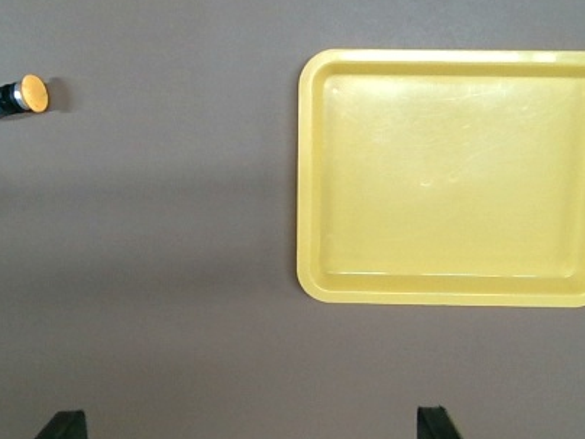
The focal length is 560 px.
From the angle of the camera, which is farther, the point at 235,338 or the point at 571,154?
the point at 235,338

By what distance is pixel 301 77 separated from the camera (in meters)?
0.562

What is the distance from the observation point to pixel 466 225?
0.610 metres

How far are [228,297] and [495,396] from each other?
1.086ft

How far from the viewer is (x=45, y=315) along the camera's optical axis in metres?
0.651

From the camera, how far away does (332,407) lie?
26.08 inches

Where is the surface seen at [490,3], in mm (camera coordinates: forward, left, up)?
(562, -199, 218)

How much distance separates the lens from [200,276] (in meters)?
0.634

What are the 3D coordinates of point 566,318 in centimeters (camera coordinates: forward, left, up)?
(62.9, -30.8, -11.1)

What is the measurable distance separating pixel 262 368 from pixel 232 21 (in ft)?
1.273

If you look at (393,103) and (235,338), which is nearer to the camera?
(393,103)

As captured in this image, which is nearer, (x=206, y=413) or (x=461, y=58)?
(x=461, y=58)

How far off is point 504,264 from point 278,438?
33.3cm

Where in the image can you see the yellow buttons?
(5, 97)

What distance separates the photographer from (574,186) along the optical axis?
0.598 m

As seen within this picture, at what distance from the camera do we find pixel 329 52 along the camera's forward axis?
1.827ft

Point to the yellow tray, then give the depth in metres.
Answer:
(464,176), 0.599 metres

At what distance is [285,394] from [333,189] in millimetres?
251

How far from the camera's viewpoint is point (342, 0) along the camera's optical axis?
56.6 centimetres
